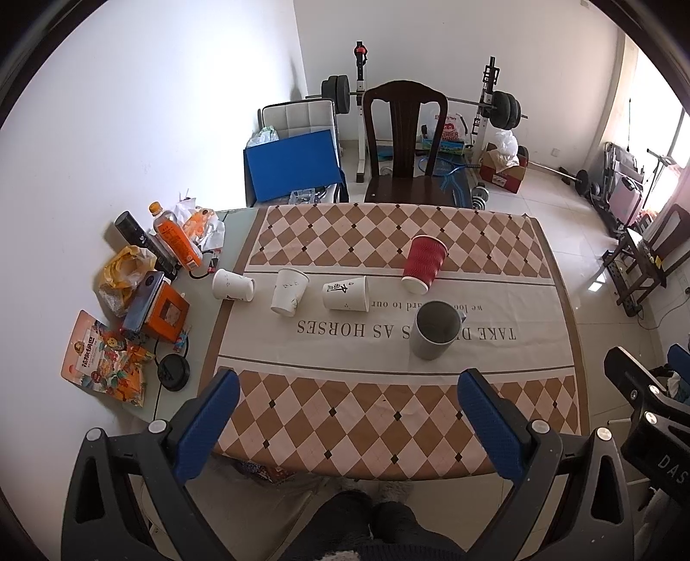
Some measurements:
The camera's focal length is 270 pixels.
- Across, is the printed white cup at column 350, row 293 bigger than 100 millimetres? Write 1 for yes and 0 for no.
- 0
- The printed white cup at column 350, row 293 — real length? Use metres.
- 0.095 metres.
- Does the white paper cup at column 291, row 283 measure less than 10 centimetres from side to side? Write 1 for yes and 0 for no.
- 1
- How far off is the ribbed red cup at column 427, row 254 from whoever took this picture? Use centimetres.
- 55.3 centimetres.
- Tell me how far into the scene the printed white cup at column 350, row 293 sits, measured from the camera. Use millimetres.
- 531 millimetres.
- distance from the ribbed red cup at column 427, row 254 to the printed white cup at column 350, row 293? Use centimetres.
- 18.8 centimetres.
